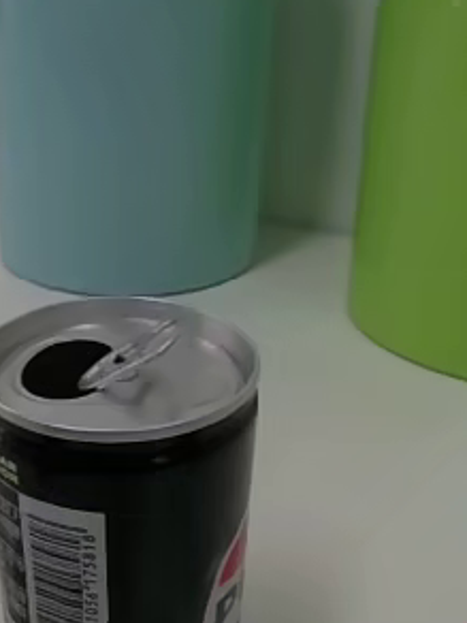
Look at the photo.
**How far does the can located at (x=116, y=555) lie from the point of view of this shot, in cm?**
13.8

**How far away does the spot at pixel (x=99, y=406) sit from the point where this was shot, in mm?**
140

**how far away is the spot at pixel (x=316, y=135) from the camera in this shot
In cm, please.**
52.0

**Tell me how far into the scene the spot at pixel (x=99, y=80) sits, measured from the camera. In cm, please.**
39.0

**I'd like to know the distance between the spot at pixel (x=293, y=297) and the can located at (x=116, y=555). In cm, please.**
31.6

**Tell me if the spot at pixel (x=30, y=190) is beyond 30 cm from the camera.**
Yes.

